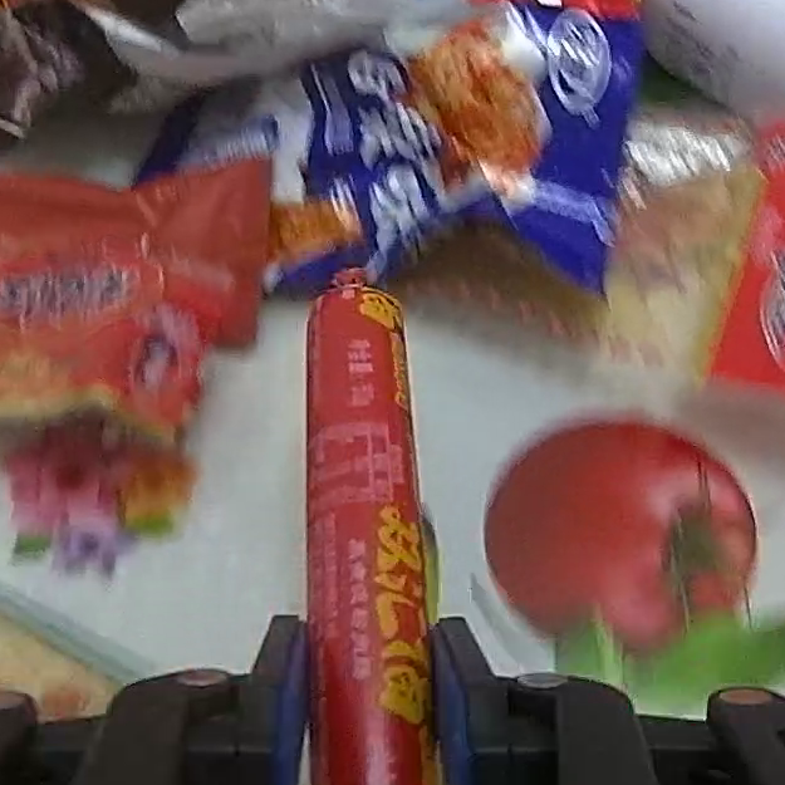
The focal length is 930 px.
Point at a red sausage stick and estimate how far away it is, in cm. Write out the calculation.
Position in the image: (366, 544)
Edge pixels: (307, 586), (427, 583)
Span in pixels = √((427 − 307)² + (586 − 583)²) = 120 px
True span ≈ 1.9 cm
Distance from the camera = focal length × true span ÷ span in pixels = 930 × 1.9 ÷ 120 = 14.7 cm
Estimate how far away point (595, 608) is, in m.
0.210
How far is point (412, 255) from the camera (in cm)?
26.3
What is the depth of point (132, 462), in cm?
24.5
